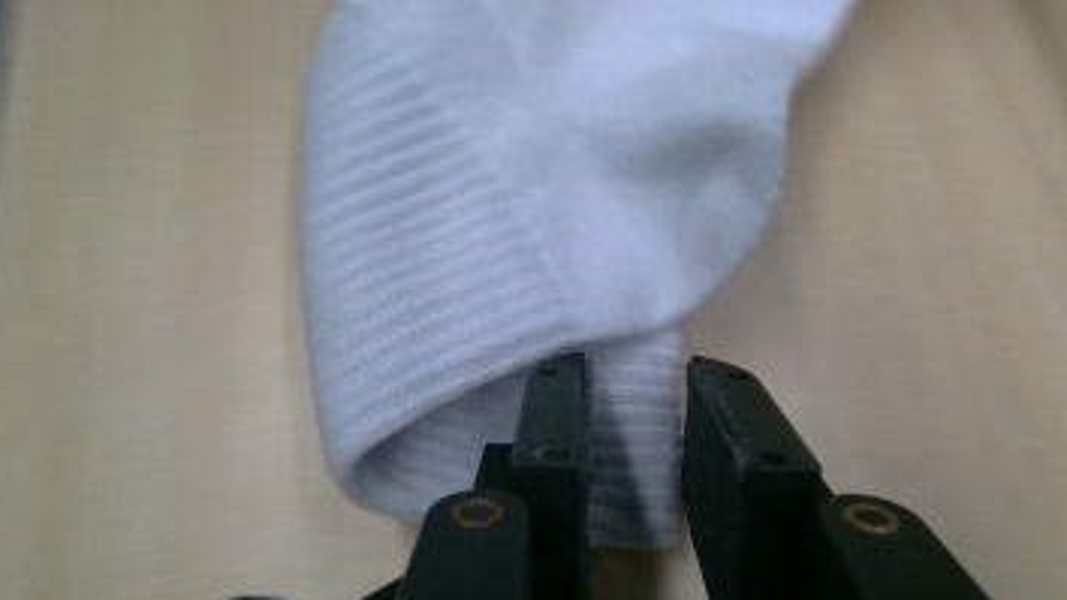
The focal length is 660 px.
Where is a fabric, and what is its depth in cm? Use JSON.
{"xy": [547, 137], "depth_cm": 10.8}
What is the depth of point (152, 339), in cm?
11.8
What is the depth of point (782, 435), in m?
0.075
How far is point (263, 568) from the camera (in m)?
0.106
